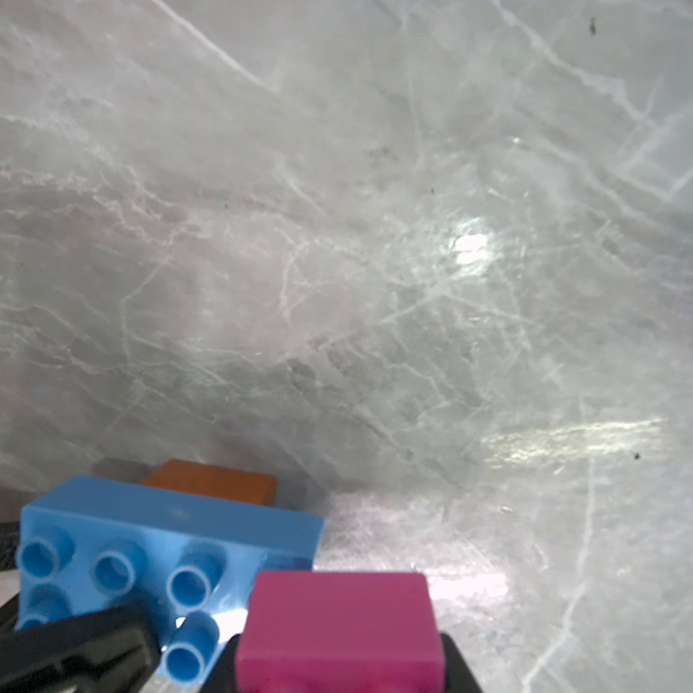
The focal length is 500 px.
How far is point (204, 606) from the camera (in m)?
0.106
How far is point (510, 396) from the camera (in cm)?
13.2
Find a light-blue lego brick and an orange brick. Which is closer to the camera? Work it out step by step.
Light-blue lego brick: pixel (117, 542), depth ≈ 10.4 cm
Orange brick: pixel (187, 477), depth ≈ 13.5 cm
Comparison: 10.4 < 13.5
Closer to the camera: light-blue lego brick
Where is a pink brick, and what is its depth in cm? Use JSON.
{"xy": [339, 668], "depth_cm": 7.4}
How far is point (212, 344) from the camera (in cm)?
13.7
